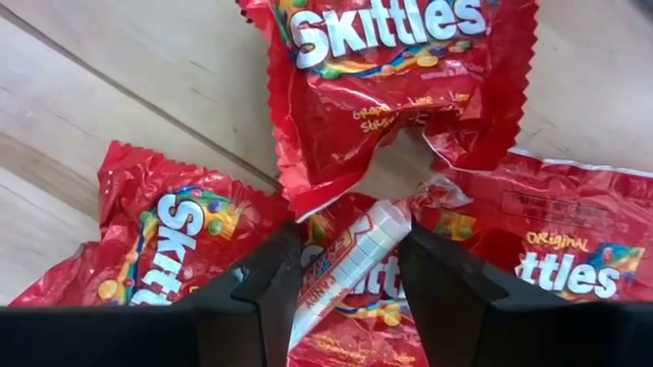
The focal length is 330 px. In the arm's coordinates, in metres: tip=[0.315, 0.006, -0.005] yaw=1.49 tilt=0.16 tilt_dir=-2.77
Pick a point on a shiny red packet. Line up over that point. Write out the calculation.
Shiny red packet: pixel (384, 65)
Spot straight below the gripper: (356, 238)
Error right in the image ≈ 0.006 m
Error up in the image ≈ 0.053 m
Image right, in the arm's axes = (cos(yaw), sin(yaw)) = (cos(1.49), sin(1.49)) = (0.081, 0.997)
Image up, in the arm's axes = (-sin(yaw), cos(yaw)) = (-0.997, 0.081)
Move = error right × image right + error up × image up = 0.006 × (0.081, 0.997) + 0.053 × (-0.997, 0.081) = (-0.052, 0.010) m
Goal = tip + move = (0.315, 0.006) + (-0.052, 0.010) = (0.263, 0.016) m
Length of the move = √((-0.052)² + 0.010²) = 0.053 m
Lined up to begin with (within 0.02 m)? 0.053 ≥ 0.02, so no
